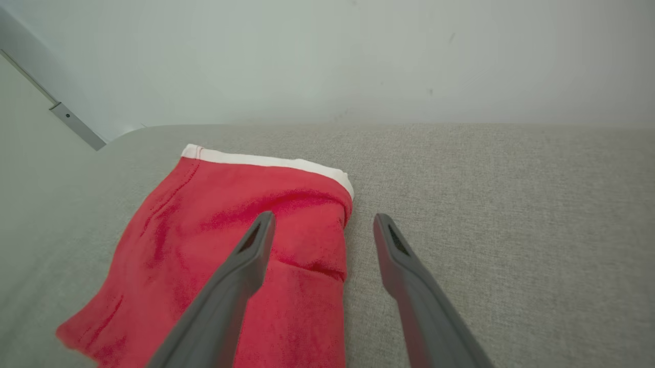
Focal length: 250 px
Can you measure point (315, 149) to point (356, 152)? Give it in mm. 45 millimeters.
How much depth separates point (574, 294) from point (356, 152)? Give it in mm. 114 millimeters.
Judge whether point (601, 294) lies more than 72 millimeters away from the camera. Yes.
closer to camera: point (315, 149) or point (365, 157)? Point (365, 157).
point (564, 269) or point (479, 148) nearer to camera Point (564, 269).
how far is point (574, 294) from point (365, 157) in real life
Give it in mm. 155 millimeters.
